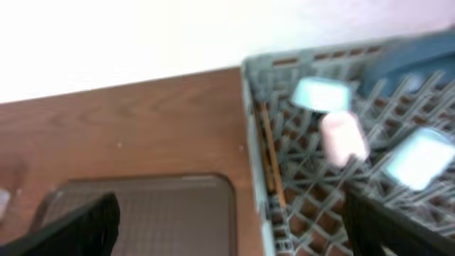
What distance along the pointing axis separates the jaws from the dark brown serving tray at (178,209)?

27.3 cm

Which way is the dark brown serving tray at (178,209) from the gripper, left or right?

left

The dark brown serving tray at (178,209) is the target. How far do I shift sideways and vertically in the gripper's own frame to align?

left by 9.5 cm / down by 26.5 cm

